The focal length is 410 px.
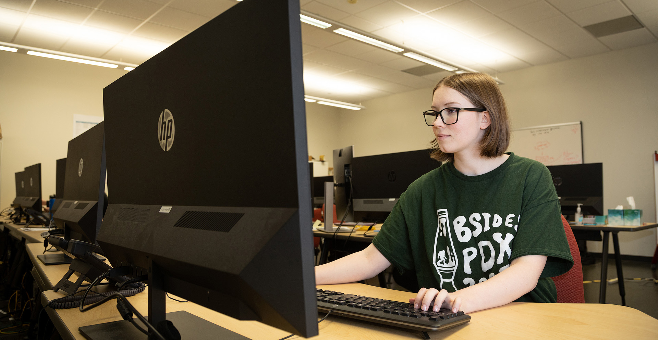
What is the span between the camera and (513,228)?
1024mm

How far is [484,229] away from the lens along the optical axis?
106 centimetres

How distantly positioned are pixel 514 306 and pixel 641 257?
592cm

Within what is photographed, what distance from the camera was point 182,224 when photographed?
22.4 inches

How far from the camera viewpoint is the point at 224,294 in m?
0.51

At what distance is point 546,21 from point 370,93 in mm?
3745

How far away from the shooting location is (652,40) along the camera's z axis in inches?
209

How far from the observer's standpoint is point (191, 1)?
404 cm

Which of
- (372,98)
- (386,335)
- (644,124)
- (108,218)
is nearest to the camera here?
(386,335)

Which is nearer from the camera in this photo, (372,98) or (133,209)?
(133,209)

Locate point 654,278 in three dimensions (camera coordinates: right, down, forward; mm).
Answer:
(3479, 1161, 4398)

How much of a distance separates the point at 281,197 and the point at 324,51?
538cm

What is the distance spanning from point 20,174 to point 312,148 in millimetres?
5172

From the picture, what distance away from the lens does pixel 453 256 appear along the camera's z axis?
110 cm

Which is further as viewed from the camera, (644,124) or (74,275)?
(644,124)

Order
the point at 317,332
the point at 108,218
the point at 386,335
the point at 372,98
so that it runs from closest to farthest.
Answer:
the point at 317,332 → the point at 386,335 → the point at 108,218 → the point at 372,98

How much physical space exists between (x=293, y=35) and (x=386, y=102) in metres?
8.07

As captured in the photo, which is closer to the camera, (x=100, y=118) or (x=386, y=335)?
(x=386, y=335)

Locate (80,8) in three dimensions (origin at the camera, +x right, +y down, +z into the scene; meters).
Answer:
(-2.50, -1.63, 4.14)

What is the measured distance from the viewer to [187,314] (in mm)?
801

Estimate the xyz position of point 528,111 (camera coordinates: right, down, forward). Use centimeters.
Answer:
(310, -91, 640)

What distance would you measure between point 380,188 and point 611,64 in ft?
16.7

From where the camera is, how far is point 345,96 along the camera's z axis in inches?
323
